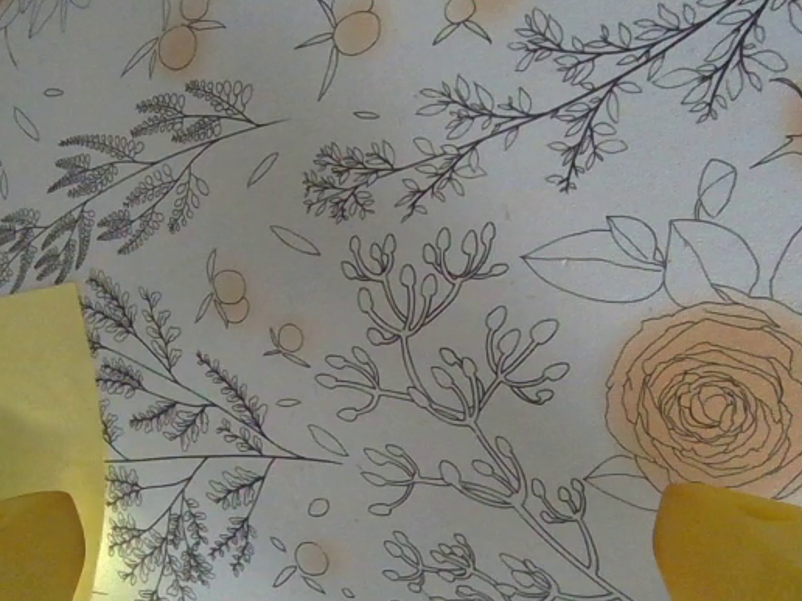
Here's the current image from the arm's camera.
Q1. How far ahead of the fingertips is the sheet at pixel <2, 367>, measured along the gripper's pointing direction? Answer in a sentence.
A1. Along where the gripper points, the separation between its tips and the sheet at pixel <2, 367> is 9 centimetres.

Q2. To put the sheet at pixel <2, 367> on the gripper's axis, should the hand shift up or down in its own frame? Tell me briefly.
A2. The gripper should go down.

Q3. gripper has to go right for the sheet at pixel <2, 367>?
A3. no

